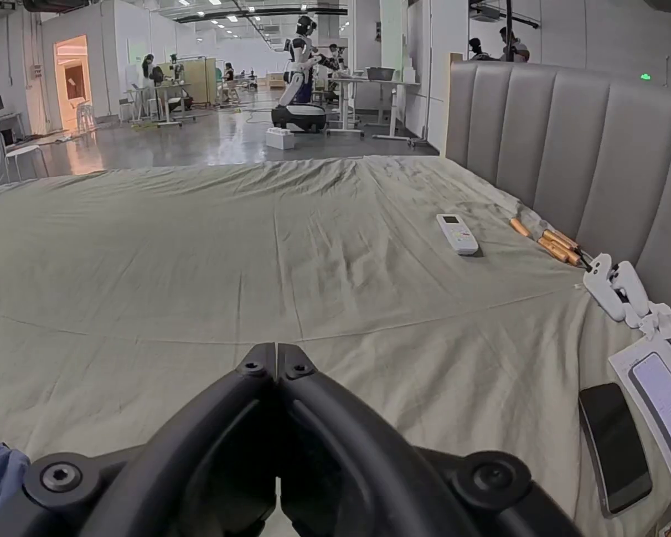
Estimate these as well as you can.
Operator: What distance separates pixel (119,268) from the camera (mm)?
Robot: Around 435 millimeters.
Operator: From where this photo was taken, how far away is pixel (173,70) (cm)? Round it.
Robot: Pixel (173,70) sits about 489 centimeters away.
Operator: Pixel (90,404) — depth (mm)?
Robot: About 241 millimeters.
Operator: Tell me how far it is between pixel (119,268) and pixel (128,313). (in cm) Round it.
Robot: ~13 centimeters
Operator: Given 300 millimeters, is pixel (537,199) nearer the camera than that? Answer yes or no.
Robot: No
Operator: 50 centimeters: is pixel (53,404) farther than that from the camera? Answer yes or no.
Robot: No
